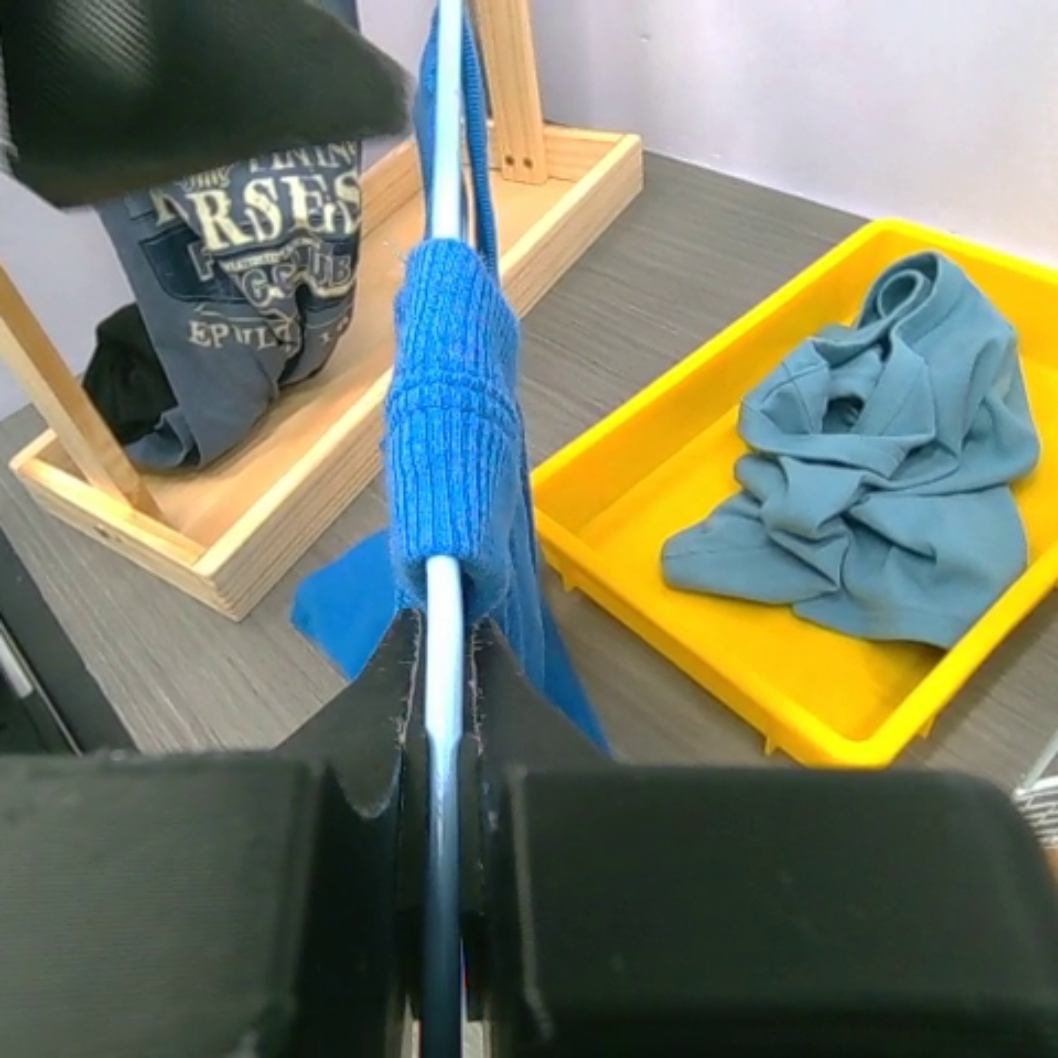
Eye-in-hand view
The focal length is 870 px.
dist the fabric at 455,441 to the wooden base board at 258,519, in centimetres? 47.1 centimetres
Check whether the width of the grey-blue garment at 871,519 is under 40 centimetres. Return a boolean. true
Camera-wise, the grey-blue garment at 871,519 or the wooden base board at 258,519, which is closer? the grey-blue garment
